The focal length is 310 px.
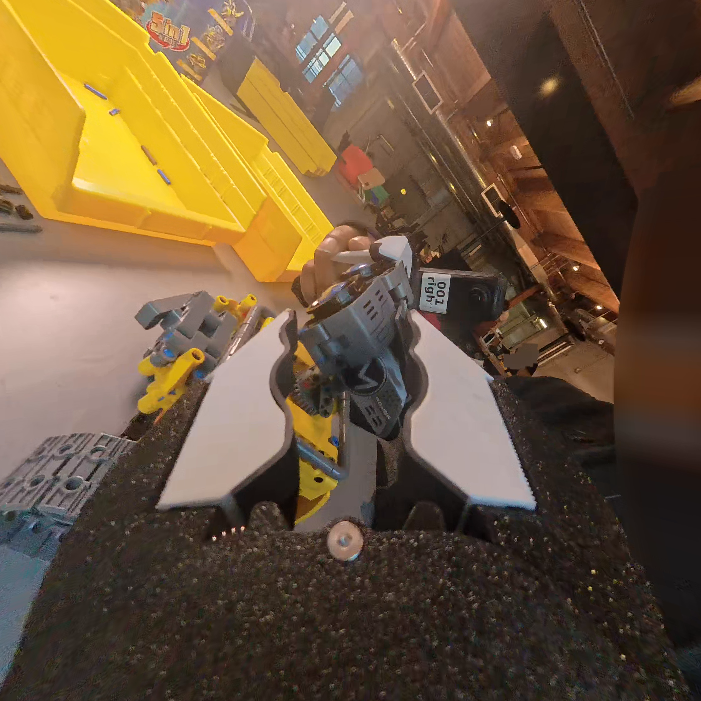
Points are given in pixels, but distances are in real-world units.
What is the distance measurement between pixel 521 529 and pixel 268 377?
7.2 cm

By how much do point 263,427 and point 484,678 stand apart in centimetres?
5.9

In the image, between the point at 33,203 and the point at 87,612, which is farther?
the point at 33,203

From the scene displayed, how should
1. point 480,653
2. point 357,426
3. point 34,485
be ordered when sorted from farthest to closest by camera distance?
1. point 357,426
2. point 34,485
3. point 480,653

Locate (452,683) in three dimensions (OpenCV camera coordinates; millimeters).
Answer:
(13, 41, 39)

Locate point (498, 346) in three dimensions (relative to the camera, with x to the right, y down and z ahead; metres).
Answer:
(1.924, -0.064, 3.987)

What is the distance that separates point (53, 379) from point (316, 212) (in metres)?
0.515

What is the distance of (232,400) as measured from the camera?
86 mm

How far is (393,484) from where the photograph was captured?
396mm

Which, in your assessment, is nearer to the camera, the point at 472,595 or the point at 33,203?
the point at 472,595

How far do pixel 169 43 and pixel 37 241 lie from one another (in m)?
0.460

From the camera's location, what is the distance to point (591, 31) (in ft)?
8.770

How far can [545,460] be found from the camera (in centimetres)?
7.0

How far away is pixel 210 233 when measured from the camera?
0.360 m

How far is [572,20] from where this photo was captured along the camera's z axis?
2.691m

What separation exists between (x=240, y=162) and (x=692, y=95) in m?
3.853

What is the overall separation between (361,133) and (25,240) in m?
5.681

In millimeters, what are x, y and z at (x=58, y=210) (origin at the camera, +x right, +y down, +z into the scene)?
(-222, -107, 237)

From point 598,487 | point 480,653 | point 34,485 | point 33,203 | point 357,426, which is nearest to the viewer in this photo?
point 480,653

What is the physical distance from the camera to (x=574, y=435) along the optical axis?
0.345 metres

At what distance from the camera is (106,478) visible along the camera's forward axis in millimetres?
68

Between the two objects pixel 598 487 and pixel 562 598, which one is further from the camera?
pixel 598 487

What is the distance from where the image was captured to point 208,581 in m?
0.048
